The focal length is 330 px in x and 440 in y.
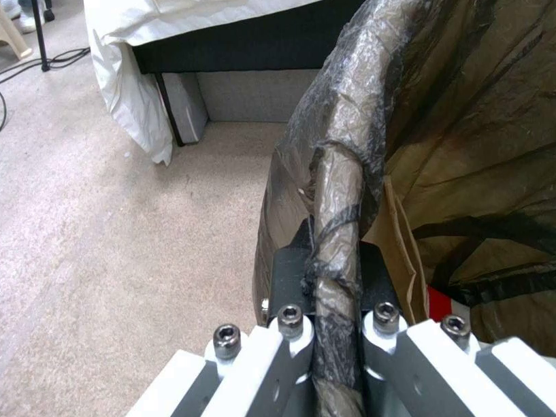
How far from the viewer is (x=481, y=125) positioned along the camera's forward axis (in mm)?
208

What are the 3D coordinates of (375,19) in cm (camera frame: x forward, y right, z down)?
(12.5, 3.7, -5.4)

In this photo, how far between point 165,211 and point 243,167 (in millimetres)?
213

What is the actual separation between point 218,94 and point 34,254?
553 mm

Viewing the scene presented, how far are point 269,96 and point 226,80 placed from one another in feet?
0.413

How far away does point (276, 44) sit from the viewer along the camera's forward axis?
734 mm

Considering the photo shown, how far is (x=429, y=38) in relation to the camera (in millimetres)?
159

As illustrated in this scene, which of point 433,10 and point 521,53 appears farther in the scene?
point 521,53

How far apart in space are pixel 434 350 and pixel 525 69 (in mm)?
168

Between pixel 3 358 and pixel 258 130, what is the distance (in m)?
0.687

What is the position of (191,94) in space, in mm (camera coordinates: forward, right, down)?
(935, -238, -236)

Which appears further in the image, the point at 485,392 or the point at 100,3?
the point at 100,3

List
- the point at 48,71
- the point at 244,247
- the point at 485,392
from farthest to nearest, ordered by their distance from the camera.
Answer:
the point at 48,71 → the point at 244,247 → the point at 485,392

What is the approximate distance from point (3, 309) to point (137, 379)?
384mm

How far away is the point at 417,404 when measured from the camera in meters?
0.083

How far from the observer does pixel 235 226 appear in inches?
30.38

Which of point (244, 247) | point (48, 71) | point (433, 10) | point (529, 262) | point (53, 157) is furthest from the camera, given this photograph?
point (48, 71)

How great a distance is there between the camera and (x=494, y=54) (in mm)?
179

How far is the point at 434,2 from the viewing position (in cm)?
13.7

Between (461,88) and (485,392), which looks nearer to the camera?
(485,392)

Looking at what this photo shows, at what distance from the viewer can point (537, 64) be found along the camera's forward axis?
0.178 metres

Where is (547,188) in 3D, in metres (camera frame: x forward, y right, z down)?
(0.209, 0.177, -0.010)

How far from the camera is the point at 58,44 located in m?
1.617
